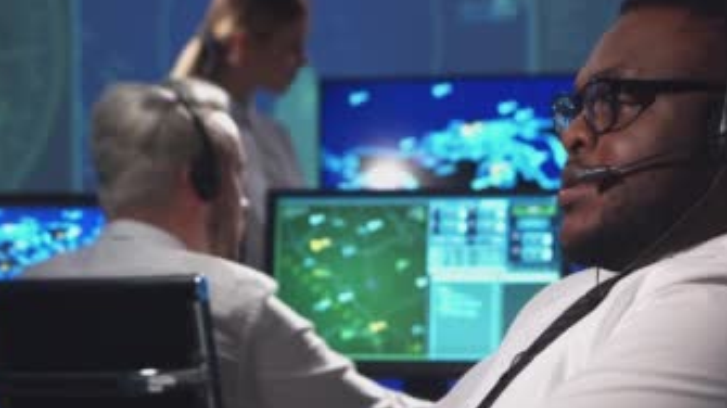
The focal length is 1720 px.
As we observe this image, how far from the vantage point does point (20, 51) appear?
568 centimetres

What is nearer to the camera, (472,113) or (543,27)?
(472,113)

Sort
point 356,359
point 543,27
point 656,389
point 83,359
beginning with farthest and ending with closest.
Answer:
point 543,27 > point 356,359 > point 83,359 > point 656,389

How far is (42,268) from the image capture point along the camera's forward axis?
2620 mm

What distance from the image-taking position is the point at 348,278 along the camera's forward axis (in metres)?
3.11

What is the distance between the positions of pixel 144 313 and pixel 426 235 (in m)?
1.08

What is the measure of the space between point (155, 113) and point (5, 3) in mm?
3272

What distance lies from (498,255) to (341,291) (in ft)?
0.94

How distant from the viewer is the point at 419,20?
5595mm

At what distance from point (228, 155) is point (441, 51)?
3.00m

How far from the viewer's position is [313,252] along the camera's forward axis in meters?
3.13

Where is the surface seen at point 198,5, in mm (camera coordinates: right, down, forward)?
(-538, -647, 5626)

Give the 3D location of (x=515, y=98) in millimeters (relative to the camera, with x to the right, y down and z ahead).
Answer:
(295, -204, 3372)

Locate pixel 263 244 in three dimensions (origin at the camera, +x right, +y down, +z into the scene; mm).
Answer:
(-192, 77, 3303)

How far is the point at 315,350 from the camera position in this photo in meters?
2.49

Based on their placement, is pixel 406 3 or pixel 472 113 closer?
pixel 472 113

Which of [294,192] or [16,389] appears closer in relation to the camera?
[16,389]

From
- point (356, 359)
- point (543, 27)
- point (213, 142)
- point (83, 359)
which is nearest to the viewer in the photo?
point (83, 359)

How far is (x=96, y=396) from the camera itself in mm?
2118

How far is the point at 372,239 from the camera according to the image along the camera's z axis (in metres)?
3.11

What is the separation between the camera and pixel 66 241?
3.46 m

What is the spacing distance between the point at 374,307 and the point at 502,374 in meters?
1.58

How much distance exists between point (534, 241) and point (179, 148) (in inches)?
30.6
